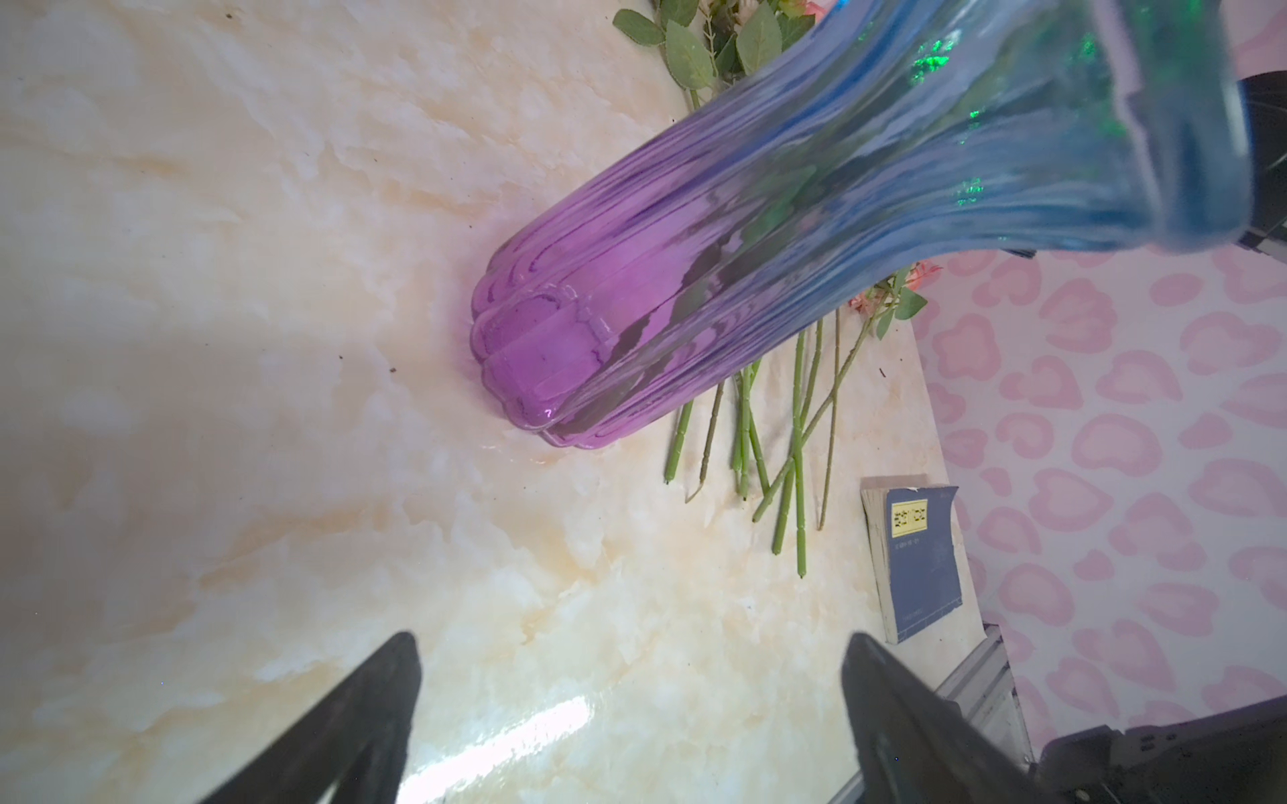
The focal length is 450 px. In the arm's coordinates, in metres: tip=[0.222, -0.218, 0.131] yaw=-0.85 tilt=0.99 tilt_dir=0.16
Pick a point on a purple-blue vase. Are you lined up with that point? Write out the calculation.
Purple-blue vase: at (945, 126)
Going straight down, the gripper lands at: (430, 617)
Offset right in the image ≈ 0.023 m
Offset up in the image ≈ 0.091 m
Image right, in the arm's axes = (cos(yaw), sin(yaw)) = (cos(-0.85), sin(-0.85)) = (0.660, -0.751)
Image up, in the arm's axes = (-sin(yaw), cos(yaw)) = (0.751, 0.660)
Move = offset right × image right + offset up × image up = 0.023 × (0.660, -0.751) + 0.091 × (0.751, 0.660) = (0.084, 0.043) m
Goal = tip + move = (0.222, -0.218) + (0.084, 0.043) = (0.306, -0.175) m
Distance to move = √(0.084² + 0.043²) = 0.094 m
Lined up (within 0.02 m)? 0.094 ≥ 0.02, so no
